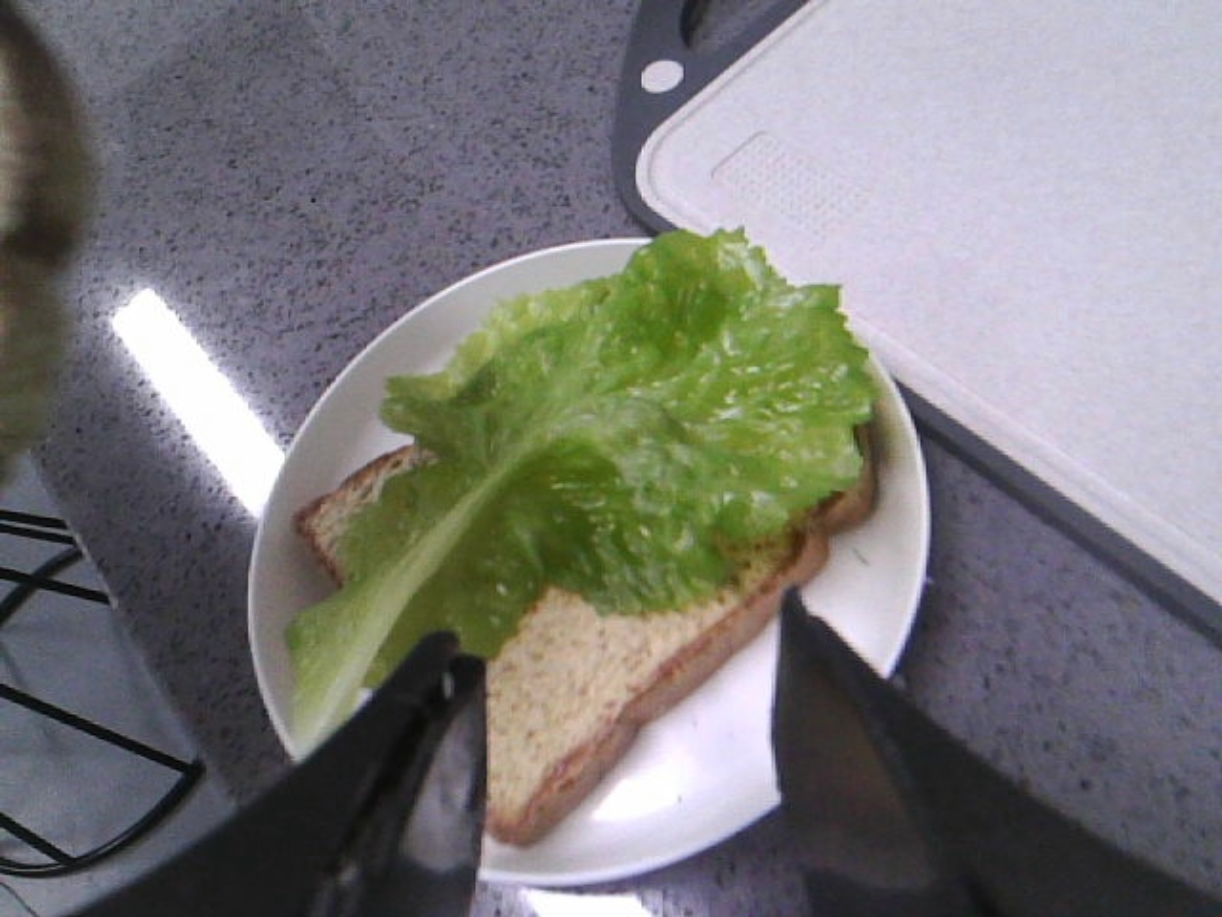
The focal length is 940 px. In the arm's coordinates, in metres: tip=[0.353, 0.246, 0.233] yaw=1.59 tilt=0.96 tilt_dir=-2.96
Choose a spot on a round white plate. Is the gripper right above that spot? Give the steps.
Round white plate: pixel (694, 782)
Going straight down, the gripper lands at: (755, 862)
Error right in the picture ≈ -0.012 m
Error up in the picture ≈ 0.016 m
Picture right, in the arm's axes = (cos(yaw), sin(yaw)) = (cos(1.59), sin(1.59)) = (-0.019, 1.000)
Picture up, in the arm's axes = (-sin(yaw), cos(yaw)) = (-1.000, -0.019)
Move = error right * picture right + error up * picture up = -0.012 * (-0.019, 1.000) + 0.016 * (-1.000, -0.019) = (-0.016, -0.012) m
New position = tip + move = (0.353, 0.246) + (-0.016, -0.012) = (0.337, 0.234) m
Distance to move = sqrt((-0.016)^2 + (-0.012)^2) = 0.02000 m
Lined up (within 0.02 m)? 0.02000 >= 0.02, so no
